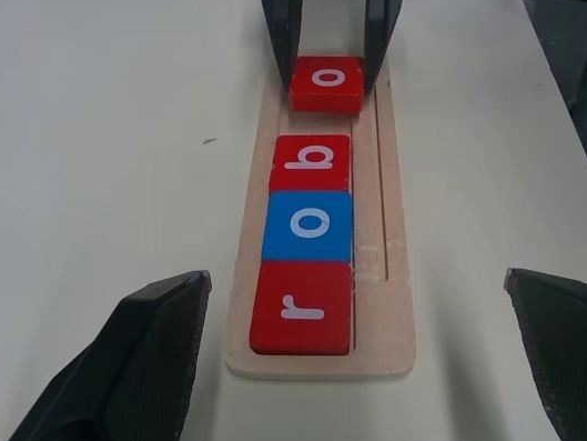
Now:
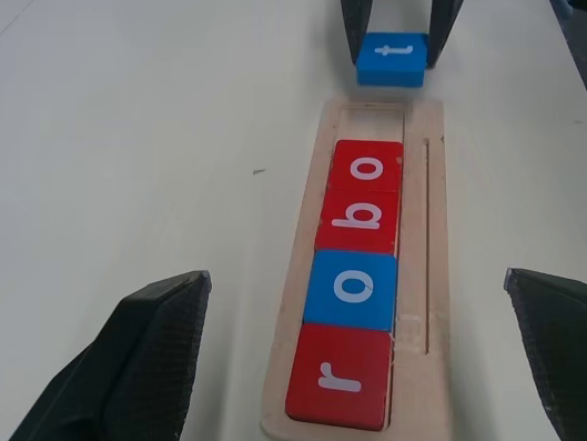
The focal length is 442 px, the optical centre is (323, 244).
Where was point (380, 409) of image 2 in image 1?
[345, 333]
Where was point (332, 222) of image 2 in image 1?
[284, 166]
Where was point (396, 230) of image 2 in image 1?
[349, 169]
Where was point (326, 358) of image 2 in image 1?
[288, 291]
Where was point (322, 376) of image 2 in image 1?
[284, 308]
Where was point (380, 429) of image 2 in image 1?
[346, 353]
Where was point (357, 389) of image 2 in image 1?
[321, 316]
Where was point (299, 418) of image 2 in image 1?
[263, 351]
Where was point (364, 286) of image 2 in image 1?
[321, 221]
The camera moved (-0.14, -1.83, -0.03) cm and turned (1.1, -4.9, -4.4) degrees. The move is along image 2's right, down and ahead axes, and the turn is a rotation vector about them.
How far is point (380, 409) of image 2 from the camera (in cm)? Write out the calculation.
Match in image 1: (345, 333)
Lens distortion: small
Corrected for the turn = (345, 333) rotated by (-1.1, 4.9, 4.4) degrees = (376, 345)
Disparity in y = 345 - 409 = -64 px
Pixels from centre = 345 - 244 = 101 px
Depth = (focal length × move down - pixels from centre × move ahead) / disparity = (442 × (-1.83) - 101 × (-0.03)) / (-64) = (-808.86 - (-3.03)) / (-64) = -805.83 / (-64) = 12.6 cm
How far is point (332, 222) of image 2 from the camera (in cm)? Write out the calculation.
Match in image 1: (284, 166)
Lens distortion: small
Corrected for the turn = (284, 166) rotated by (-1.1, 4.9, 4.4) degrees = (328, 174)
Disparity in y = 174 - 222 = -48 px
Pixels from centre = 174 - 244 = -70 px
Depth = (focal length × move down - pixels from centre × move ahead) / disparity = (442 × (-1.83) - (-70) × (-0.03)) / (-48) = (-808.86 - 2.1) / (-48) = -810.96 / (-48) = 16.9 cm
